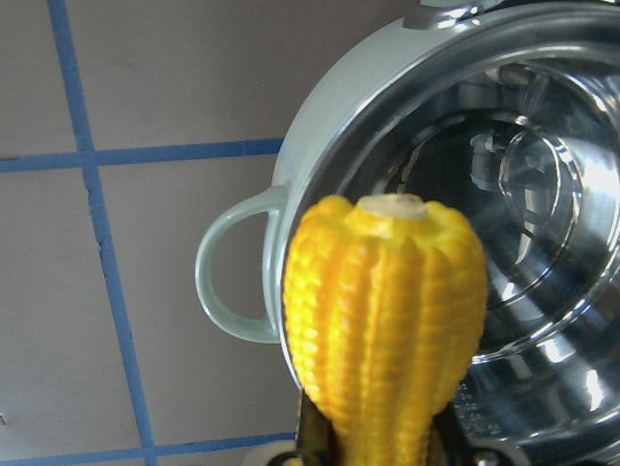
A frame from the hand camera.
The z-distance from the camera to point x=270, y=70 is 31.9 centimetres.
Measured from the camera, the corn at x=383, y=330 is 11.7 centimetres away.
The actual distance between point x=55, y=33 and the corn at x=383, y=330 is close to 28.6 centimetres.
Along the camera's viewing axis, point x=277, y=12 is 30.8 centimetres out.
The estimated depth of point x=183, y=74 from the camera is 31.9 centimetres.
